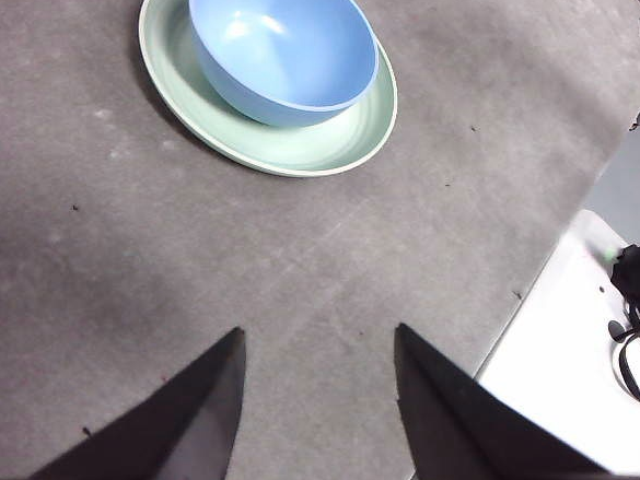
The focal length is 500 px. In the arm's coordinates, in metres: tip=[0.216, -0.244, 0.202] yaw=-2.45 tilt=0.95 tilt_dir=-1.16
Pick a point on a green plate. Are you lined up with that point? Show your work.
Green plate: pixel (332, 147)
Where the gripper would land if lowered straight down: (203, 439)
Gap right in the image ≈ 0.072 m
Gap up in the image ≈ 0.211 m
Image right, in the arm's axes = (cos(yaw), sin(yaw)) = (cos(-2.45), sin(-2.45)) = (-0.770, -0.638)
Image up, in the arm's axes = (-sin(yaw), cos(yaw)) = (0.638, -0.770)
Move = gap right · image right + gap up · image up = 0.072 · (-0.770, -0.638) + 0.211 · (0.638, -0.770) = (0.079, -0.208) m
Goal = tip + move = (0.216, -0.244) + (0.079, -0.208) = (0.295, -0.452) m
Distance to move = √(0.079² + (-0.208)²) = 0.222 m
Lined up (within 0.02 m)? 0.222 ≥ 0.02, so no
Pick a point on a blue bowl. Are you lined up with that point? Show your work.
Blue bowl: pixel (286, 45)
Where the gripper would land if lowered straight down: (203, 439)
Gap right in the image ≈ 0.028 m
Gap up in the image ≈ 0.295 m
Image right, in the arm's axes = (cos(yaw), sin(yaw)) = (cos(-2.45), sin(-2.45)) = (-0.770, -0.638)
Image up, in the arm's axes = (-sin(yaw), cos(yaw)) = (0.638, -0.770)
Move = gap right · image right + gap up · image up = 0.028 · (-0.770, -0.638) + 0.295 · (0.638, -0.770) = (0.167, -0.245) m
Goal = tip + move = (0.216, -0.244) + (0.167, -0.245) = (0.383, -0.489) m
Distance to move = √(0.167² + (-0.245)²) = 0.297 m
Lined up (within 0.02 m)? 0.297 ≥ 0.02, so no
